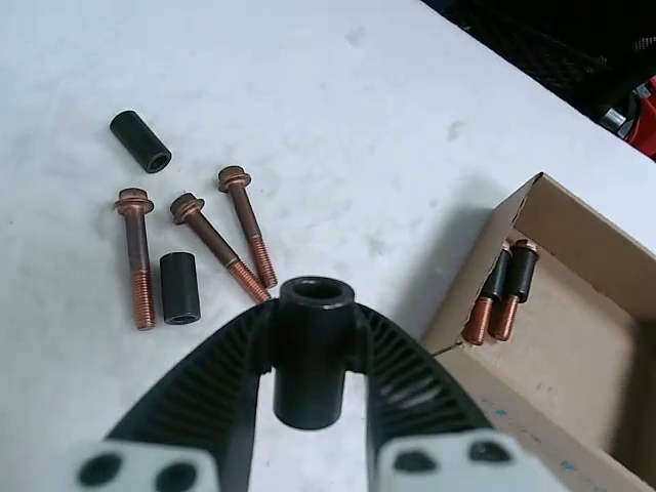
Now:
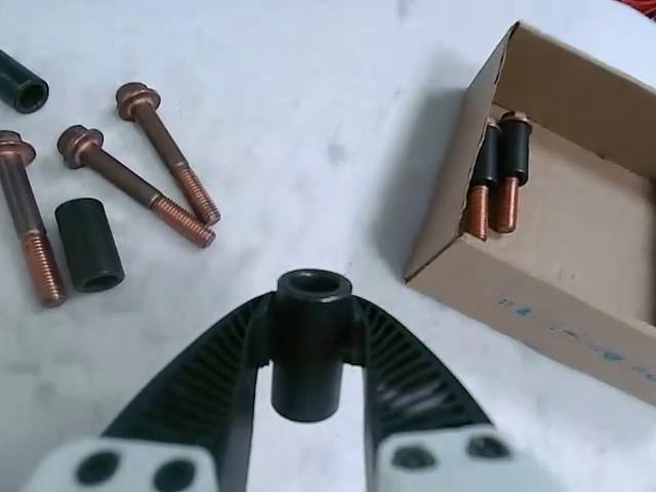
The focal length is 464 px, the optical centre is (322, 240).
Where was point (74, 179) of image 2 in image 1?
[176, 232]
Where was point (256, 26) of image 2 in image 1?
[332, 129]
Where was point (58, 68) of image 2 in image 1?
[177, 140]
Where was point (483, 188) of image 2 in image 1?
[488, 300]
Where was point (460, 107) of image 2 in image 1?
[484, 224]
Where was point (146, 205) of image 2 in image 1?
[225, 264]
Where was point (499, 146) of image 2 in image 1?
[508, 268]
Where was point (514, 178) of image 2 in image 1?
[515, 296]
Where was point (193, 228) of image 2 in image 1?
[256, 289]
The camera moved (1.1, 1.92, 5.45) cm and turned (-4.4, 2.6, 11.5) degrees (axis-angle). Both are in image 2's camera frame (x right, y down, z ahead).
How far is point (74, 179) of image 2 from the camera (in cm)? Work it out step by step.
Match in image 1: (176, 232)
Lens distortion: small
With the camera's turn undone = (176, 232) rotated by (4.4, -2.6, -11.5) degrees = (150, 228)
Shift in x = 150 - 74 = 76 px
Pixels from centre = 150 - 322 = -172 px
Depth = (focal length × move right - pixels from centre × move ahead) / shift = (464 × 1.1 - (-172) × 5.45) / 76 = (510.4 - (-937.4)) / 76 = 1447.8 / 76 = 19.1 cm
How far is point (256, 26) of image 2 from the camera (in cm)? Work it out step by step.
Match in image 1: (332, 129)
Lens distortion: small
With the camera's turn undone = (332, 129) rotated by (4.4, -2.6, -11.5) degrees = (285, 93)
Shift in y = 93 - 26 = 67 px
Pixels from centre = 93 - 240 = -147 px
Depth = (focal length × move down - pixels from centre × move ahead) / shift = (464 × 1.92 - (-147) × 5.45) / 67 = (890.88 - (-801.15)) / 67 = 1692.03 / 67 = 25.3 cm
